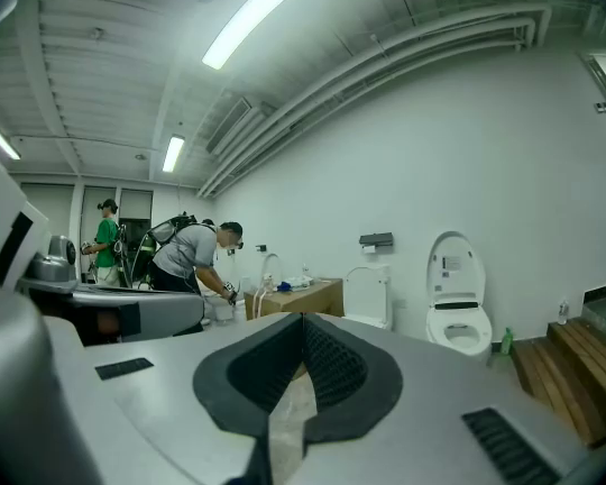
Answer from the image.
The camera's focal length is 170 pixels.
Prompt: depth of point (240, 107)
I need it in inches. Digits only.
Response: 61.2

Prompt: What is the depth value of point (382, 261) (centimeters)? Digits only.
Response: 143.1

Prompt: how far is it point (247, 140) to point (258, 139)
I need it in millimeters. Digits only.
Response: 161

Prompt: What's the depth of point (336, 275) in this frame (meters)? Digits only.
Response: 1.764

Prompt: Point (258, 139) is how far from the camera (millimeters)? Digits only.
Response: 2101

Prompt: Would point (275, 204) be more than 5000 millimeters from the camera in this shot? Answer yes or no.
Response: no

